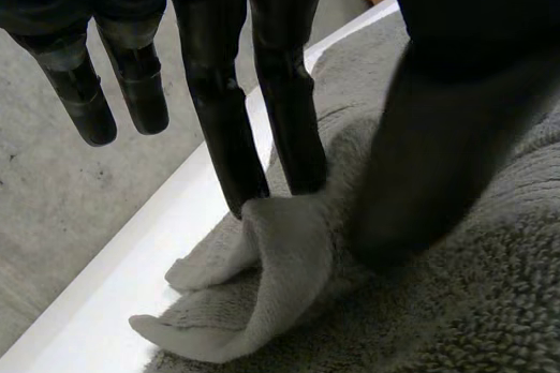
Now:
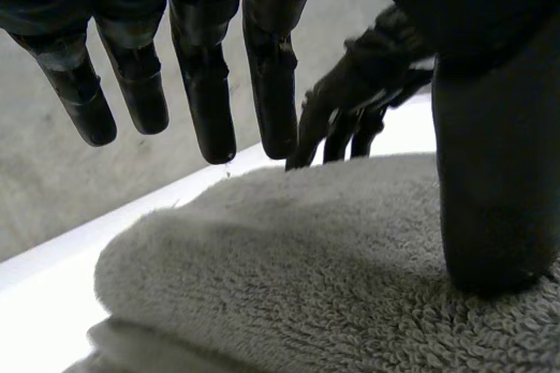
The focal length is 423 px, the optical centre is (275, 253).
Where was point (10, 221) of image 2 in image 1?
[6, 298]
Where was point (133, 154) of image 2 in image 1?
[98, 188]
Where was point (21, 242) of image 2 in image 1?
[26, 314]
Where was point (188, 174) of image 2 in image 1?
[158, 186]
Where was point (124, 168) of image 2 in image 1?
[96, 204]
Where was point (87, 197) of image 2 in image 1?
[71, 246]
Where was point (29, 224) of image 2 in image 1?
[26, 294]
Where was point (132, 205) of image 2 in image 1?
[118, 236]
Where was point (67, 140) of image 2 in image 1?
[28, 198]
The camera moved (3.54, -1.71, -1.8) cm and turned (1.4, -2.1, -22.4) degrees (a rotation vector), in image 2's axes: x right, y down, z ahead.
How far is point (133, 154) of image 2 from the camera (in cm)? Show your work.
Same point in image 1: (98, 188)
Lens distortion: small
With the camera's turn undone = (98, 188) rotated by (-1.4, 2.1, 22.4) degrees = (152, 141)
Shift in x = 152 - 133 = 19 px
Pixels from centre = 152 - 275 = -123 px
Depth = (focal length · move right - pixels from centre · move ahead) / shift = (423 · 3.54 - (-123) · (-1.8)) / 19 = (1497.42 - 221.4) / 19 = 1276.02 / 19 = 67.2 cm
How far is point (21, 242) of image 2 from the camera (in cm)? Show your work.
Same point in image 1: (26, 314)
Lens distortion: small
With the camera's turn undone = (26, 314) rotated by (-1.4, 2.1, 22.4) degrees = (40, 228)
Shift in x = 40 - 21 = 19 px
Pixels from centre = 40 - 275 = -235 px
Depth = (focal length · move right - pixels from centre · move ahead) / shift = (423 · 3.54 - (-235) · (-1.8)) / 19 = (1497.42 - 423) / 19 = 1074.42 / 19 = 56.5 cm
